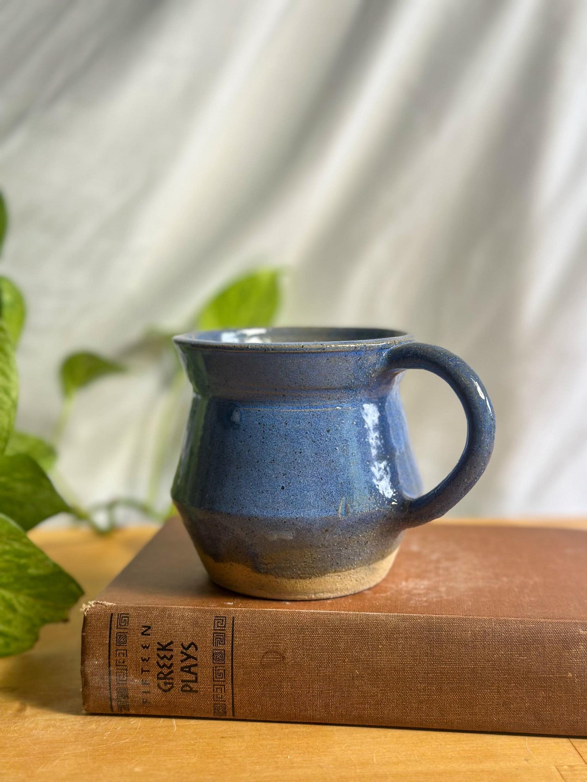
Q1. Which is nearest the camera out of the unglazed clay base of mug @ x=297, y=587 and the green leaf @ x=243, y=302?
A1. unglazed clay base of mug

Q2. From the camera, how far is the mug handle, in cm? Just the number.
A2. 41.7

Q3. The blue ceramic mug @ x=310, y=455 or pixel x=451, y=302: which one is nearer the camera?
A3. blue ceramic mug @ x=310, y=455

Q4. Report the depth value at pixel x=74, y=319. Answer in cm. Just the number.
A4. 63.8

